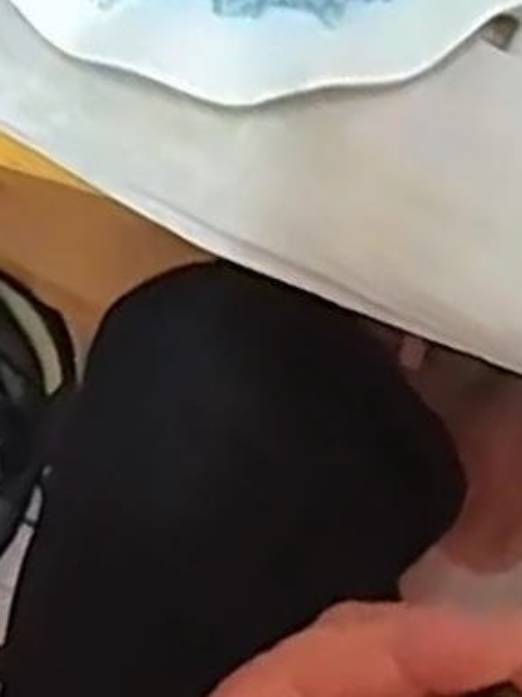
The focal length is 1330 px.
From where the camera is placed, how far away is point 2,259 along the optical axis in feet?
2.450

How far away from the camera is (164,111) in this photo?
35.9 cm

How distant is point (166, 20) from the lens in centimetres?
35.7

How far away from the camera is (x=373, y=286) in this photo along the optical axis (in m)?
0.350

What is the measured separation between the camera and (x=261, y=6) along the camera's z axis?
0.359 m

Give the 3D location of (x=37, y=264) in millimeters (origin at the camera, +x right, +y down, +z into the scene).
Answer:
(-123, -47, 738)

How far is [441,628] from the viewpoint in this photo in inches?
9.89

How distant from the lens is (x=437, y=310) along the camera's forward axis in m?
0.349

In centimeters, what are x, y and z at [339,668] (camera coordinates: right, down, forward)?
(1.5, 6.0, 25.7)

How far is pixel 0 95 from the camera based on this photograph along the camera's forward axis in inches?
14.43

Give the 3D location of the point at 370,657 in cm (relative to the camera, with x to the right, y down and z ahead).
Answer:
(2.1, 5.8, 25.5)

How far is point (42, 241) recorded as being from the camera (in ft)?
2.403
